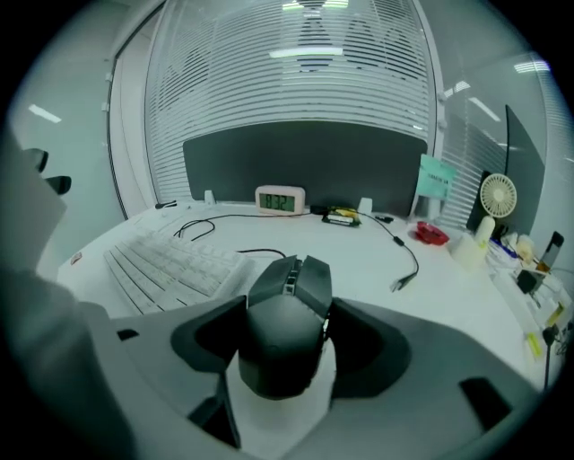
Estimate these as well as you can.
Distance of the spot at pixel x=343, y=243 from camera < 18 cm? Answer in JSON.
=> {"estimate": false}
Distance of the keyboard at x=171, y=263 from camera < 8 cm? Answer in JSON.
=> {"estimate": false}
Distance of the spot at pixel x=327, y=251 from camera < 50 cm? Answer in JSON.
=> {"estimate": true}
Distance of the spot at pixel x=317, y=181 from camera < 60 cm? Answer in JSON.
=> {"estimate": true}
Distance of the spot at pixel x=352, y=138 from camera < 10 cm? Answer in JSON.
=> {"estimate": false}
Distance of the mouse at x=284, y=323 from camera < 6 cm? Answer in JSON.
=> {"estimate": false}
